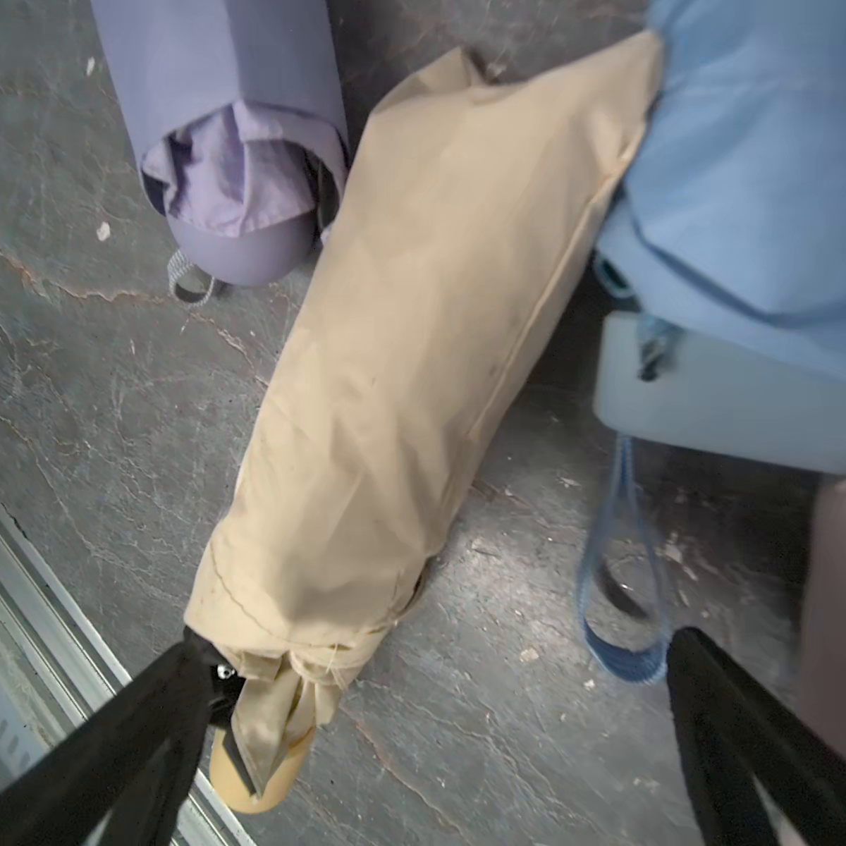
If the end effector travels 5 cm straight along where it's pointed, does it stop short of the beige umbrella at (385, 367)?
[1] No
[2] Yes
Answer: 1
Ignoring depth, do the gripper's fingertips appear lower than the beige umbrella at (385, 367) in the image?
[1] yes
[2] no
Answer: 1
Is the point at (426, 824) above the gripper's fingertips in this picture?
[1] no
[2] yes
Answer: 1
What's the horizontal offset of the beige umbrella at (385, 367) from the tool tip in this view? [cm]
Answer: Left 1.0 cm.
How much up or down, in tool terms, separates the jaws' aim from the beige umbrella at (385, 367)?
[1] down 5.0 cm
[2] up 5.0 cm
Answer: 2
